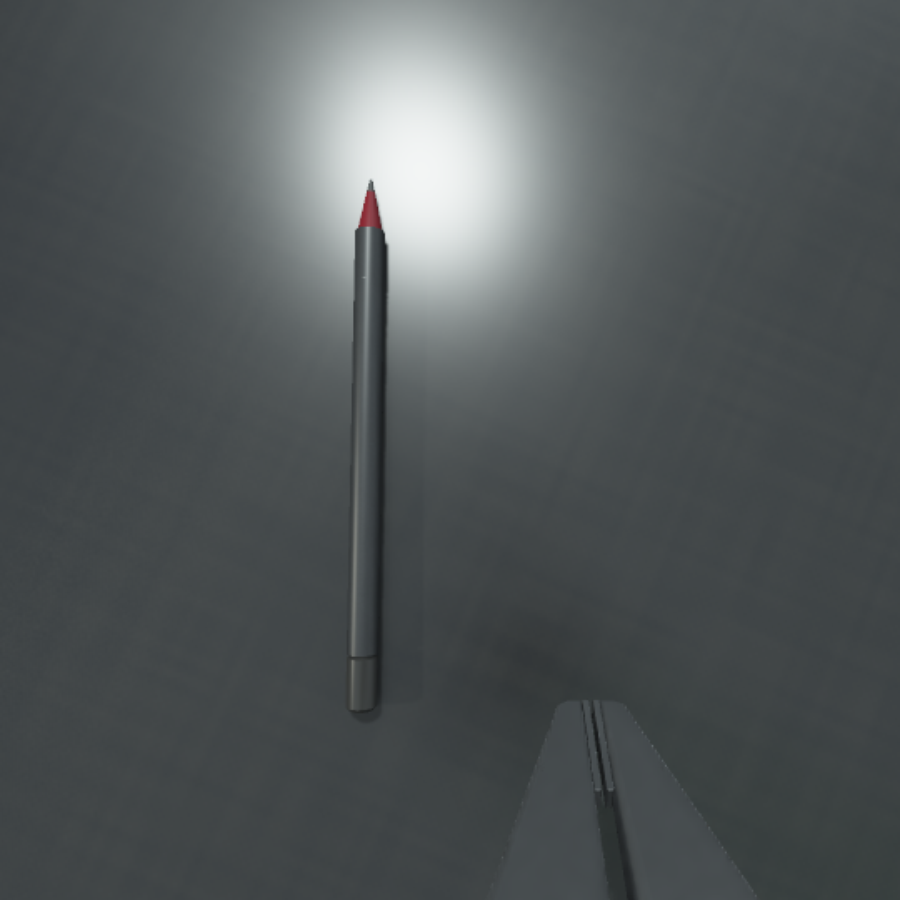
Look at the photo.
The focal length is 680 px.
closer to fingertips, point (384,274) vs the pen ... the pen
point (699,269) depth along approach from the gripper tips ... 4 inches
